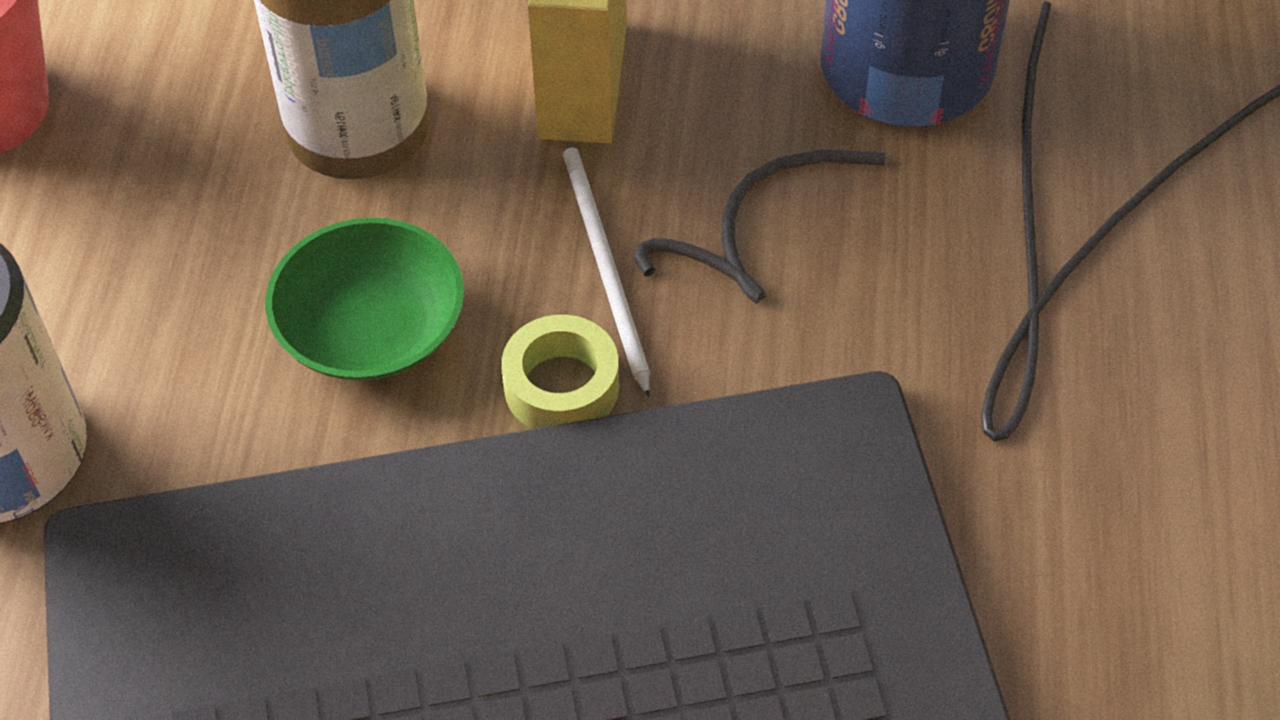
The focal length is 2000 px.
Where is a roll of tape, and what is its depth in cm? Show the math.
Location: (560, 343)
Opposite edges: (503, 378), (617, 359)
Apparent size = sqrt((617 - 503)**2 + (378 - 359)**2) = 116 px
Real size ~ 4.8 cm
Distance = focal length * real size / apparent size = 2000 * 4.8 / 116 = 82.8 cm
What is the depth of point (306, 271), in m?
0.873
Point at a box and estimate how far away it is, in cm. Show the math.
Location: (577, 67)
Opposite edges: (533, 72), (620, 72)
Apparent size = 620 - 533 = 87 px
Real size ~ 4.0 cm
Distance = focal length * real size / apparent size = 2000 * 4.0 / 87 = 92.0 cm
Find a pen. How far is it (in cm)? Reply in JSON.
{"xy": [607, 269], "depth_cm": 88.0}
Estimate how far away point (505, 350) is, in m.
0.841
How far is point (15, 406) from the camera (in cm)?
76.5
